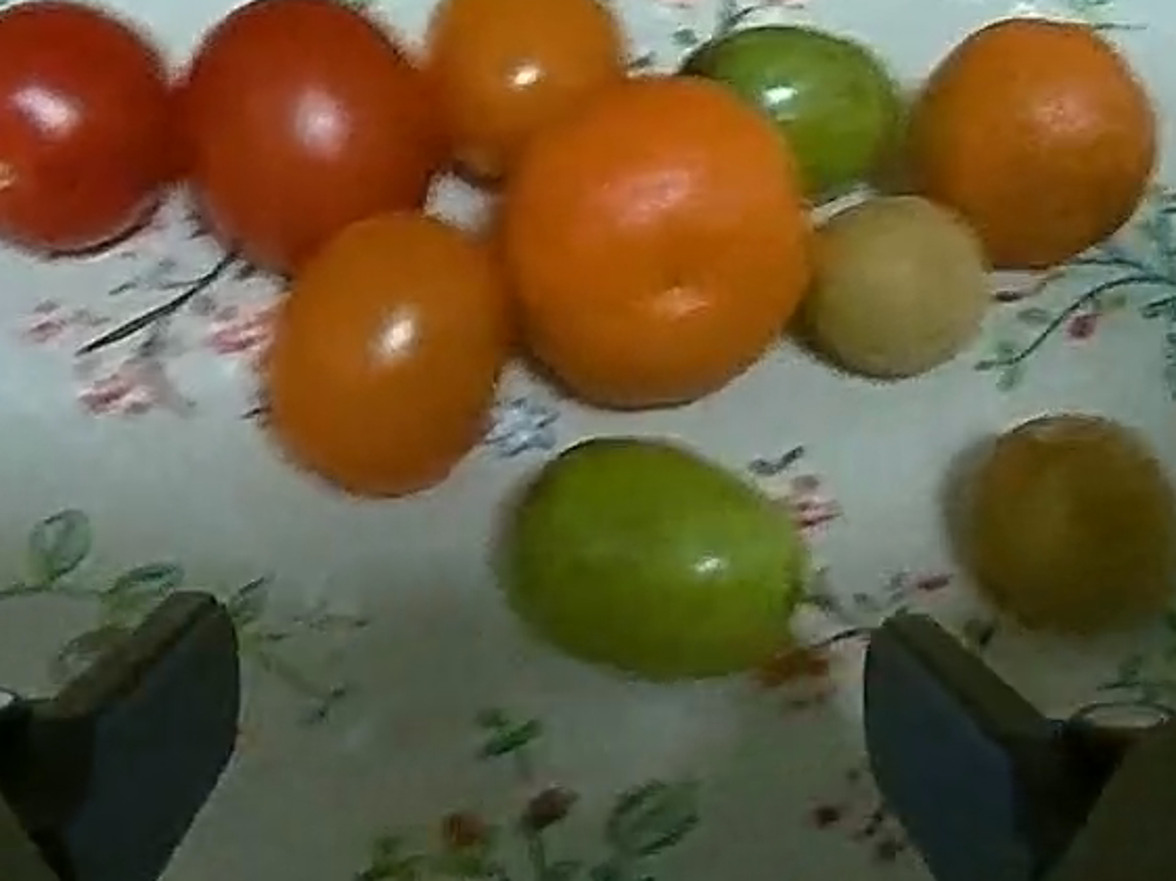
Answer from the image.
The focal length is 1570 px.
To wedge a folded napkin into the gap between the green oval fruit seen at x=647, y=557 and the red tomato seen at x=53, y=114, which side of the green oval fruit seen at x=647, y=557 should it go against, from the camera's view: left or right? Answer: left
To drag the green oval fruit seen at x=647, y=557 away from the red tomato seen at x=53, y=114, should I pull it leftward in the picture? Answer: no
